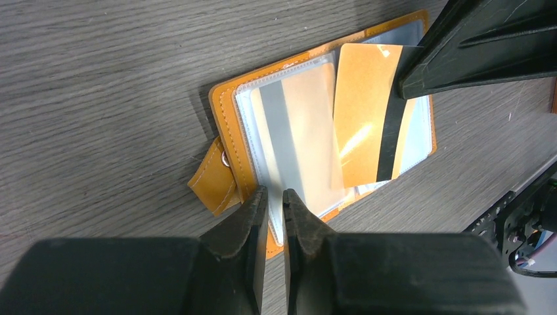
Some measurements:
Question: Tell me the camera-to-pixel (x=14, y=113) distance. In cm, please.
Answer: The range from the camera to pixel (x=14, y=113) is 9.7 cm.

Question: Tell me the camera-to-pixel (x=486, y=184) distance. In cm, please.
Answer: The range from the camera to pixel (x=486, y=184) is 29.5 cm.

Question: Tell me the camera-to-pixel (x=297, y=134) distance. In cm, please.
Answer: The range from the camera to pixel (x=297, y=134) is 15.0 cm.

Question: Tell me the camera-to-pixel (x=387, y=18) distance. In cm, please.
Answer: The range from the camera to pixel (x=387, y=18) is 17.3 cm.

